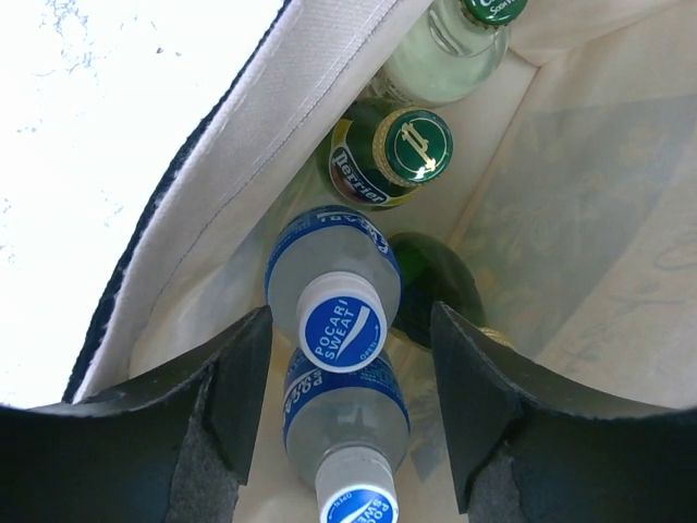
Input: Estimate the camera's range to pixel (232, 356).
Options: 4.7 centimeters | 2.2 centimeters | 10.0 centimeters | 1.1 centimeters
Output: 10.0 centimeters
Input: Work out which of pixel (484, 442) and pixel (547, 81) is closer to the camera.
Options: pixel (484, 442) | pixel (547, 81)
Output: pixel (484, 442)
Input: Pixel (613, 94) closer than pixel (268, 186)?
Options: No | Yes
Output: No
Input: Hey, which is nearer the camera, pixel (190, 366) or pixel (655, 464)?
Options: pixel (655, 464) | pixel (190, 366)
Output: pixel (655, 464)
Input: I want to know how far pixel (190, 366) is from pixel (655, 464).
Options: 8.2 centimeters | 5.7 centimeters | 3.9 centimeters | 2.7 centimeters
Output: 8.2 centimeters
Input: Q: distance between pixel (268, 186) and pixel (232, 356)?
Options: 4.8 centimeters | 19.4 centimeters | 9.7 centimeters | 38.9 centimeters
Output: 4.8 centimeters
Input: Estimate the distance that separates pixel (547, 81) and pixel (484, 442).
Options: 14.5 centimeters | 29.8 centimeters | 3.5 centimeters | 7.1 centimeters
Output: 29.8 centimeters
